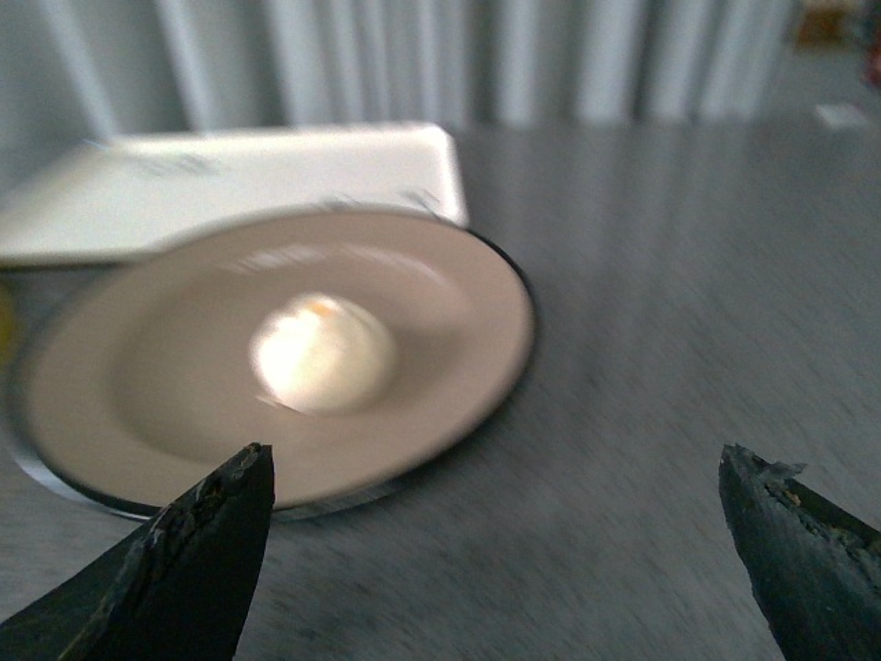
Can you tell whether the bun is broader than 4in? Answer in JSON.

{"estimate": false}

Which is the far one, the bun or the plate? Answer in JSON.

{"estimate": "plate"}

